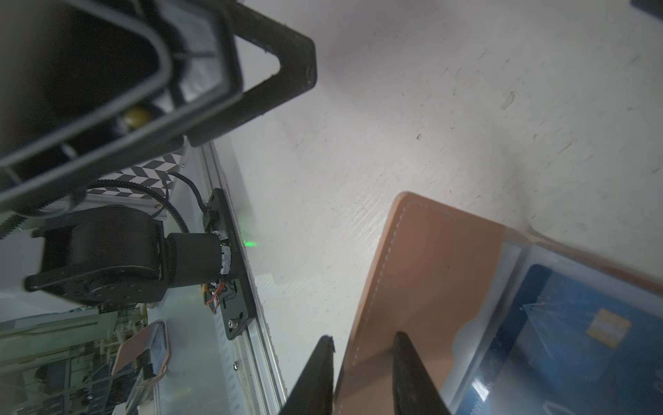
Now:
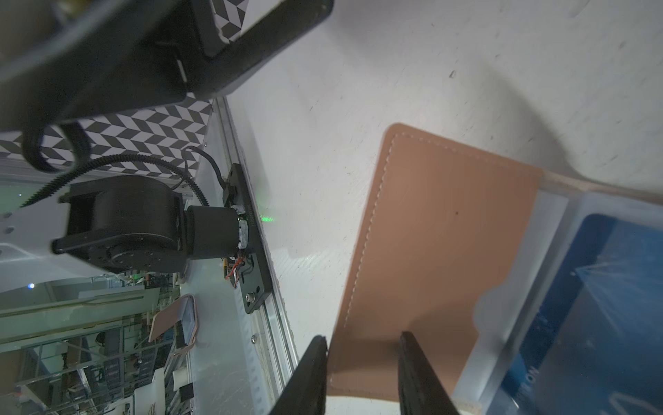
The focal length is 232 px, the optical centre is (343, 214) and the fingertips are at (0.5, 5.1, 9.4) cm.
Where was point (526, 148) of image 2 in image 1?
[475, 202]
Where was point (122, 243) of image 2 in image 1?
[102, 276]
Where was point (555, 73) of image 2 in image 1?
[493, 148]
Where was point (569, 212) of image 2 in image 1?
[520, 259]
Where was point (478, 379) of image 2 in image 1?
[450, 390]
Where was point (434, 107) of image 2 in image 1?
[405, 161]
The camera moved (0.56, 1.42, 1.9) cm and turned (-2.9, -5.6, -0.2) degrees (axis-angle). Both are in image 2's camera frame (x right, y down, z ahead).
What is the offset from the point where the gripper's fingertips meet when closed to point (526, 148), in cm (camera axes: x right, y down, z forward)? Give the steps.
In image 1: (475, 202)
Lens distortion: small, but non-square pixels can throw off triangulation
Depth ≈ 9.6 cm
Right of the camera = (x - centre x) * depth / focal length = (526 - 343) * 9.6 / 232 = 7.6 cm
Down from the camera = (y - centre y) * depth / focal length = (148 - 214) * 9.6 / 232 = -2.7 cm
From the fingertips = (right, down, depth) - fingertips = (7.6, -2.7, 9.6) - (0.5, 5.1, 9.4) = (7.1, -7.8, 0.2) cm
Between the fingers? no
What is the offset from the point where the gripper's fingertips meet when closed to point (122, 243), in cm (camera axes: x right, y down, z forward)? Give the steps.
In image 1: (102, 276)
Lens distortion: small
Without the rotation = (102, 276) rotated by (2.9, 5.6, 0.2) degrees = (147, 258)
Parallax in x = 147 - 122 = 25 px
Pixels from centre = 147 - 343 = -196 px
Depth = (focal length * move right - pixels from centre * move ahead) / parallax = (232 * 0.56 - (-196) * 1.9) / 25 = (129.92 - (-372.4)) / 25 = 502.32 / 25 = 20.1 cm
Right of the camera ≈ -19.3 cm
Down from the camera ≈ 2.3 cm
From the fingertips = (right, down, depth) - fingertips = (-19.3, 2.3, 20.1) - (0.5, 5.1, 9.4) = (-19.8, -2.8, 10.7) cm
Between the fingers? no
